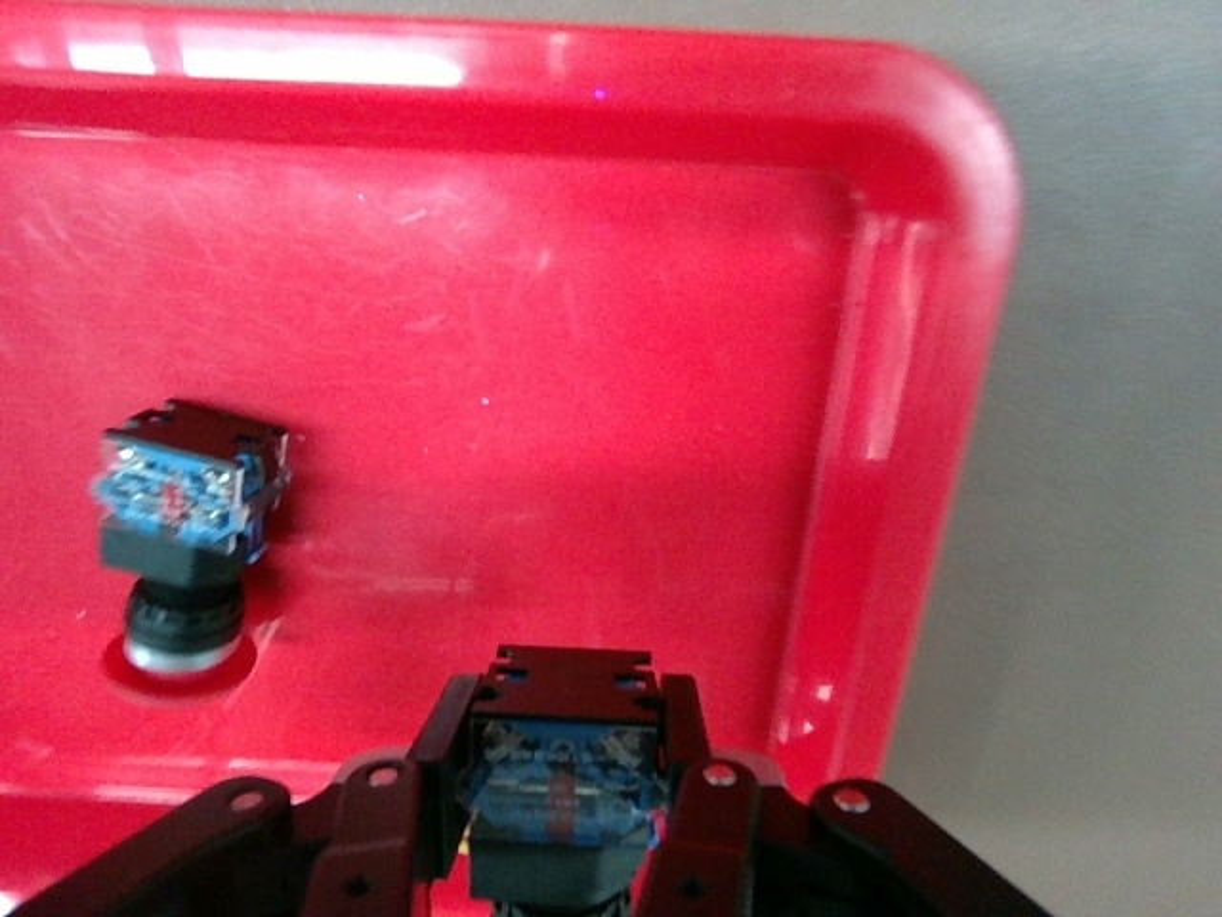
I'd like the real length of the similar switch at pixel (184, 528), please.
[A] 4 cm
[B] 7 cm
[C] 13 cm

B

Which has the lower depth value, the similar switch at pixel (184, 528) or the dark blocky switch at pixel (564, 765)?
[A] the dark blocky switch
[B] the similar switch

A

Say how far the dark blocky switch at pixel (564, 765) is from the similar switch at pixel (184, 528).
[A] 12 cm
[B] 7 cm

A

